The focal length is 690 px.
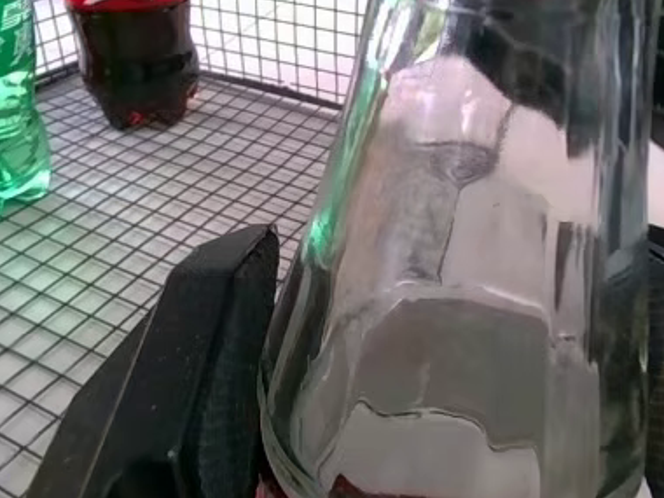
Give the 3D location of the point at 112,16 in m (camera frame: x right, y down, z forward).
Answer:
(-0.103, -0.109, 0.323)

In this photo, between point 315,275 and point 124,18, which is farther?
point 124,18

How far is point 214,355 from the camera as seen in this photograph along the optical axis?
7.0 cm

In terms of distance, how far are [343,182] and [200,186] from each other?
0.854ft

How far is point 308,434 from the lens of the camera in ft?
0.250

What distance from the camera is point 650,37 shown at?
6.8 centimetres

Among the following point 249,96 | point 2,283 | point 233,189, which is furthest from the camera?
point 249,96

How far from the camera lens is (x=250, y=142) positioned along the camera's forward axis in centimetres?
36.3

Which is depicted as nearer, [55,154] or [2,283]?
[2,283]

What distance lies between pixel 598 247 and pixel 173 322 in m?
0.044

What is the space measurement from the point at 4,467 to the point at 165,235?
0.380ft

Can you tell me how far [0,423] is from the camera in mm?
215

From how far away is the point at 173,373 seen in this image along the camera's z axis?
2.68 inches

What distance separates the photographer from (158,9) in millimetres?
329

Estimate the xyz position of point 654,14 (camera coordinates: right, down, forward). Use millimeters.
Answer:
(33, -24, 67)

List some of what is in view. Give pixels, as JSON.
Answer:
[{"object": "glass", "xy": [495, 212]}]

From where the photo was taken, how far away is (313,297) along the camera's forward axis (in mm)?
76
